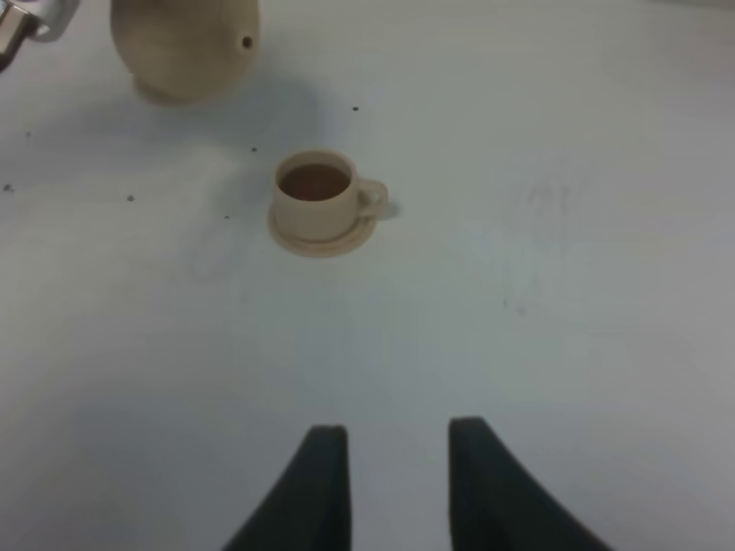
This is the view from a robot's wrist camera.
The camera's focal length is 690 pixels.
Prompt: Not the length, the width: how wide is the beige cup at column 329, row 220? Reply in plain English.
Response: In reality, the beige cup at column 329, row 220 is 3.0 inches wide.

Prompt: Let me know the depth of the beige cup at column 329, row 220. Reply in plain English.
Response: Looking through the camera, the beige cup at column 329, row 220 is about 17.4 inches away.

